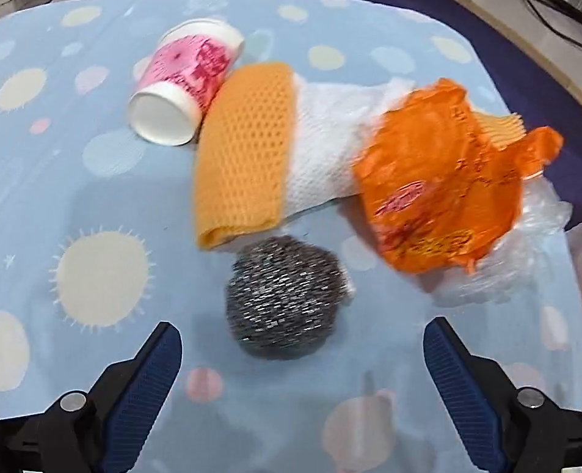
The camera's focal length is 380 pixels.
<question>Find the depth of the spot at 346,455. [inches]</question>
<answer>6.8 in</answer>
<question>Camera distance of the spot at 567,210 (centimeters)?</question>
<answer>21.6 cm</answer>
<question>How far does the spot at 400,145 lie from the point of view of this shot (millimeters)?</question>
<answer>206 mm</answer>
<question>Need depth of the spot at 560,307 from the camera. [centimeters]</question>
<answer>23.3 cm</answer>
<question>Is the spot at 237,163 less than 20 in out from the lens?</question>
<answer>Yep</answer>
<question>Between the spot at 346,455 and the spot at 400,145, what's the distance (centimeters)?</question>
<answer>17.5 cm</answer>
